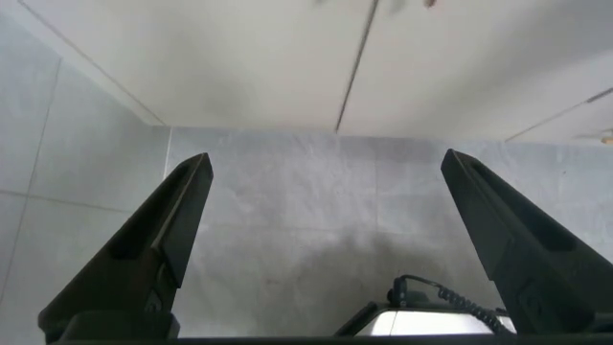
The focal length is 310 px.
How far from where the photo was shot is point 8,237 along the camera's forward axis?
398mm

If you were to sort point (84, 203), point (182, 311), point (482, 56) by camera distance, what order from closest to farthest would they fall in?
point (482, 56) < point (84, 203) < point (182, 311)

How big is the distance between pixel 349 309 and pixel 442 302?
26.0 centimetres

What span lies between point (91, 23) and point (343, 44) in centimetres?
30.6

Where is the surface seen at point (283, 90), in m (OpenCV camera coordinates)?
(-0.035, -0.143, 0.507)

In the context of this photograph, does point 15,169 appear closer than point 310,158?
Yes

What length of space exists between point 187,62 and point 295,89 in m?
0.17

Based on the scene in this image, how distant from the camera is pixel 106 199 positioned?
587mm

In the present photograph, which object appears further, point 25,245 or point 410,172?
point 410,172

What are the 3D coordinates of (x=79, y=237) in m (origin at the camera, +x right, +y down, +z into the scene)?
(-0.391, 0.105, 0.527)

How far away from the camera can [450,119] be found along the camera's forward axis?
57.7cm

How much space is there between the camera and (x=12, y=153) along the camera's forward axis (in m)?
0.39

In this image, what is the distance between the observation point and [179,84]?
0.50 metres

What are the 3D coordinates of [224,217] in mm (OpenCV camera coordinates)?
(-207, 104, 796)

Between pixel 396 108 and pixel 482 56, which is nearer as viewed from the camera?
pixel 482 56

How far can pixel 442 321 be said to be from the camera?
52.0 cm

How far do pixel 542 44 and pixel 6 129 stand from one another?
667mm

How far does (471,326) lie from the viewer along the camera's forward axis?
20.53 inches

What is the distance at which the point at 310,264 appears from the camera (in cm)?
77.6

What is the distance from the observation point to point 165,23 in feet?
1.17

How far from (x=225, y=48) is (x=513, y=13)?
33.3 cm

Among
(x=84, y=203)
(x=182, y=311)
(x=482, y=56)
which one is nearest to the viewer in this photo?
(x=482, y=56)

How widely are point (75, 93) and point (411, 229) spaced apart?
0.77m
